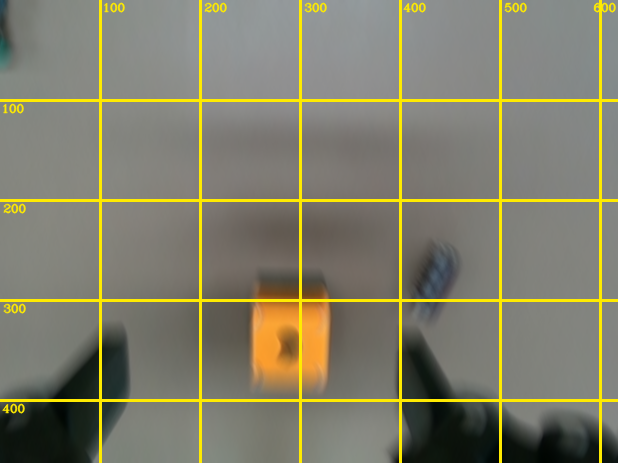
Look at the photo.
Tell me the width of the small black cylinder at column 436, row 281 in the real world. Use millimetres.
33 mm.
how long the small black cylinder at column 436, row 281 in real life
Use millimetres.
65 mm.
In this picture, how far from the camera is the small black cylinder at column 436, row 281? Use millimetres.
464 mm.
